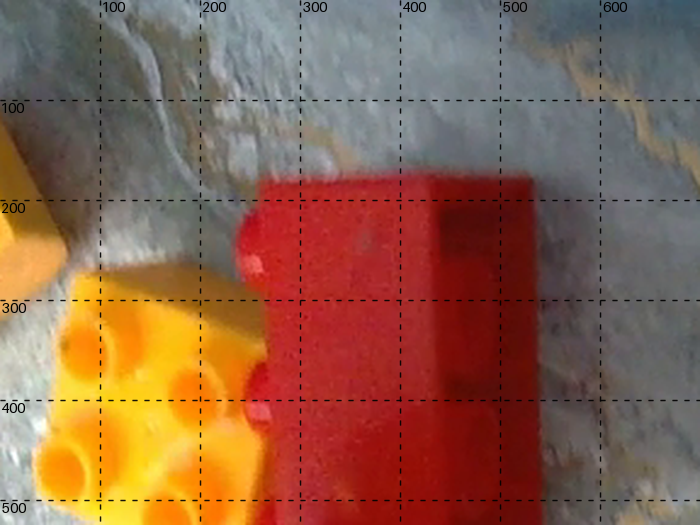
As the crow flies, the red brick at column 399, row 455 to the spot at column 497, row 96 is 0.048 metres.
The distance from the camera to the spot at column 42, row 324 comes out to 0.155 metres.
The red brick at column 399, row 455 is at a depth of 0.093 metres.
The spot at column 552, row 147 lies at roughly 0.114 metres from the camera.
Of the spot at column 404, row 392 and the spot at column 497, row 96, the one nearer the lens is the spot at column 404, row 392.
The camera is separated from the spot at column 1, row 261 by 0.130 metres.
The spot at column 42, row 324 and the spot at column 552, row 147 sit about 0.085 metres from each other.
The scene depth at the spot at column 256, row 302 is 0.130 metres.
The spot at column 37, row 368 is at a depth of 0.156 metres.
